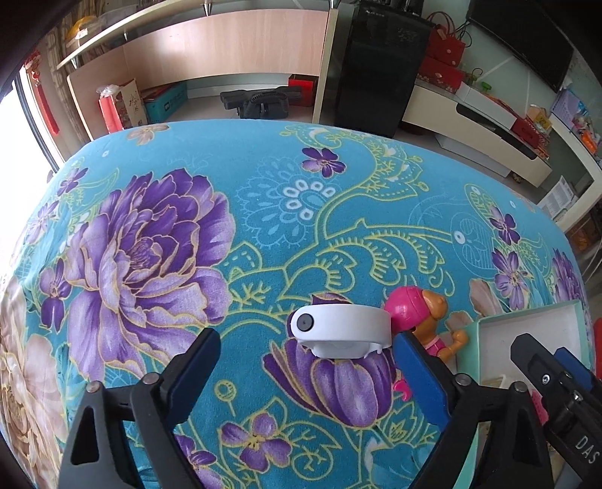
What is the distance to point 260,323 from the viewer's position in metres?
0.148

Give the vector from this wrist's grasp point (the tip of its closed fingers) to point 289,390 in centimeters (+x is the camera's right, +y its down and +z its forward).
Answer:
(-1.0, 4.4, 0.0)

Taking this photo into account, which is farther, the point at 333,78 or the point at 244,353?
the point at 333,78

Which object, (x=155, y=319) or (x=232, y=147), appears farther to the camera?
(x=232, y=147)

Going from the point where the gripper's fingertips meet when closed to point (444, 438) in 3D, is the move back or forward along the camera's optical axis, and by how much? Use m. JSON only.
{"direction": "back", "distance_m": 0.091}

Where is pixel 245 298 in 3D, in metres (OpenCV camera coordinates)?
(-0.041, 0.023, 0.153)

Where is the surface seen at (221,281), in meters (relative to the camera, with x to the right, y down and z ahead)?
(-0.059, 0.011, 0.156)

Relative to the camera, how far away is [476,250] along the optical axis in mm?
192

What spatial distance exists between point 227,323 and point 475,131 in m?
1.469

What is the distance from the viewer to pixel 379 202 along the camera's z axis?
0.200 m

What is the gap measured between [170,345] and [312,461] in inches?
4.78

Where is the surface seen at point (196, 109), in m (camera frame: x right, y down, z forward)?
(-0.665, -0.954, 1.058)

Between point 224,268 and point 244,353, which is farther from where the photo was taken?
point 224,268

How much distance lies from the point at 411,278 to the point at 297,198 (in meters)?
0.117

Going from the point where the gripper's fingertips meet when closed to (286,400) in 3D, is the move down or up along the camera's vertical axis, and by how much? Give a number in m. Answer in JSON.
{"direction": "down", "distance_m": 0.050}

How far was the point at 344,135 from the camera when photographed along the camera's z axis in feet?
0.794

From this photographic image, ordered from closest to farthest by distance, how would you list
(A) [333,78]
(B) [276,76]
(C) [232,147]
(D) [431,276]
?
1. (D) [431,276]
2. (C) [232,147]
3. (A) [333,78]
4. (B) [276,76]

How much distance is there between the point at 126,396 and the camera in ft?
0.171

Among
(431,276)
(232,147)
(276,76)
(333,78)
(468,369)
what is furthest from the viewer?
(276,76)

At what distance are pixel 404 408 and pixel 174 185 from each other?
0.276 m

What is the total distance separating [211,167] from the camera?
0.205m

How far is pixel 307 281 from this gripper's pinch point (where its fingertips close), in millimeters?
41

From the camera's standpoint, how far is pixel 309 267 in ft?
0.554

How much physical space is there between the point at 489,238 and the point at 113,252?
0.388 metres

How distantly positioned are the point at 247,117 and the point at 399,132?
2.739 ft

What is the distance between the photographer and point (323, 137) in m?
0.233

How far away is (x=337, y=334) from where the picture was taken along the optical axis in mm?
108
